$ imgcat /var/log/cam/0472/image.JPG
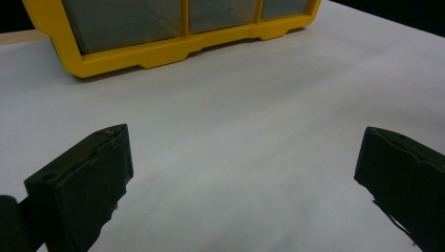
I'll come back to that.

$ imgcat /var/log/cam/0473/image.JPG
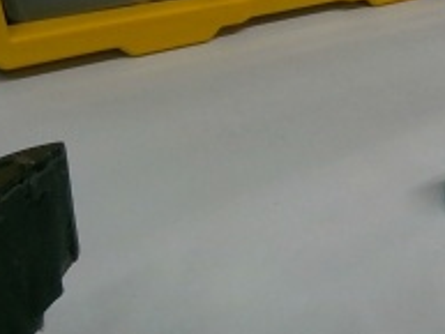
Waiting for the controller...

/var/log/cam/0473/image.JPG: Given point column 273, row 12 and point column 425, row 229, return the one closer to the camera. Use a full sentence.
Out of point column 273, row 12 and point column 425, row 229, closest to the camera is point column 425, row 229.
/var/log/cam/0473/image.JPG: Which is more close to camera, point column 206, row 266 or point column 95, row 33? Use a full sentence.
In the depth comparison of point column 206, row 266 and point column 95, row 33, the closer one is point column 206, row 266.
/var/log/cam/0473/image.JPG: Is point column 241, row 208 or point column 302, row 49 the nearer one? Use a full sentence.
Of point column 241, row 208 and point column 302, row 49, the camera is closer to point column 241, row 208.
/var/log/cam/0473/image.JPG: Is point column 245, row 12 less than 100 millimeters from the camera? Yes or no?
No
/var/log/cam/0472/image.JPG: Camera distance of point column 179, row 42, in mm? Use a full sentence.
From where the picture was taken, point column 179, row 42 is about 270 millimeters away.
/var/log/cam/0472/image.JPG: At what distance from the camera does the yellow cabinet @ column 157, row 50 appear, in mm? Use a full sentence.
The yellow cabinet @ column 157, row 50 is at a depth of 258 millimeters.
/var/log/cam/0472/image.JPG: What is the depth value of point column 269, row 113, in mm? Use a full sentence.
The distance from the camera to point column 269, row 113 is 227 millimeters.
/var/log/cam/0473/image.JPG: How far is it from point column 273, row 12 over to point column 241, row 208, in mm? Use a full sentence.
The actual distance between point column 273, row 12 and point column 241, row 208 is close to 168 millimeters.
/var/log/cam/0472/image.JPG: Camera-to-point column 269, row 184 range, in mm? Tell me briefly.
The scene depth at point column 269, row 184 is 167 millimeters.
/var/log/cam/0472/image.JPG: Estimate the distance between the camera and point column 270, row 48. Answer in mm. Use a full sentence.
Along the camera's viewing axis, point column 270, row 48 is 337 millimeters out.
